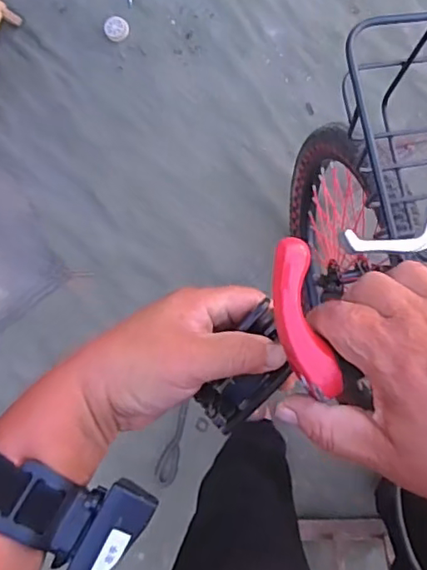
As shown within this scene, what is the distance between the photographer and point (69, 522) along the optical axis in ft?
1.147

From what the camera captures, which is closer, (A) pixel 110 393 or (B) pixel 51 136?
(A) pixel 110 393

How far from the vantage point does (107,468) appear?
1209 millimetres

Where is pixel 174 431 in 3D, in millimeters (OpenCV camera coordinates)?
(-76, 296, 1234)

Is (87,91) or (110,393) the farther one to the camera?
(87,91)

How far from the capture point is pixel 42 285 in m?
1.283

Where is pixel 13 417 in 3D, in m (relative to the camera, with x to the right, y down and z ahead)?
(-0.112, 0.073, 0.347)

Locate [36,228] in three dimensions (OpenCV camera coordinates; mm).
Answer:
(-379, -128, 1265)

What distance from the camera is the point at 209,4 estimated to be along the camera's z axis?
116.0 cm

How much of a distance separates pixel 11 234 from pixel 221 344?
104.5 centimetres

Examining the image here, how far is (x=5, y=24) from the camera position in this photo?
118.7cm

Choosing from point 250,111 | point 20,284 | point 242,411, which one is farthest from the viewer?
point 20,284

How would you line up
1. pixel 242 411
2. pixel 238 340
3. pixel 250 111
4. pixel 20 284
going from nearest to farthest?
1. pixel 238 340
2. pixel 242 411
3. pixel 250 111
4. pixel 20 284

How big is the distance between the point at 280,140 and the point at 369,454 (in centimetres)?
95.5

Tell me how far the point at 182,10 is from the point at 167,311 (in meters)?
1.009

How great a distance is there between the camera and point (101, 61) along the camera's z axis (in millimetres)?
1190

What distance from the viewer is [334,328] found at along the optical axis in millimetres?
289

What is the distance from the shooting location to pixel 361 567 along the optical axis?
3.573ft

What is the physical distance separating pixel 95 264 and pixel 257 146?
42.9cm

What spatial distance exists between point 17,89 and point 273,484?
3.145ft

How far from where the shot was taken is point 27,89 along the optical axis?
122.1cm

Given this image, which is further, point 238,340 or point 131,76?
point 131,76

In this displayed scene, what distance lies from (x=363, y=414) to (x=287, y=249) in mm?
92
